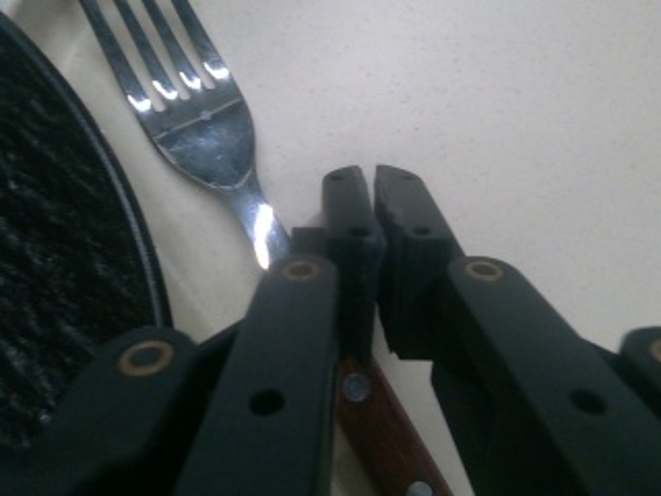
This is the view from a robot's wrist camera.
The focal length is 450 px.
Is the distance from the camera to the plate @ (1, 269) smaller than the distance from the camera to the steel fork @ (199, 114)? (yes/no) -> Yes
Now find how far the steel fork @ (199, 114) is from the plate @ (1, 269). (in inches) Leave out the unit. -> 2.1
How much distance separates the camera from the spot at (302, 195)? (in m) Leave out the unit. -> 0.110
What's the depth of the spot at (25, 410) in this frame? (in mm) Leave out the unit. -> 84
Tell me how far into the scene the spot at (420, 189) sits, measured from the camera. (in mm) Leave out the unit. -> 95
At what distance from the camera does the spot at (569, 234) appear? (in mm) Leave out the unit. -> 120
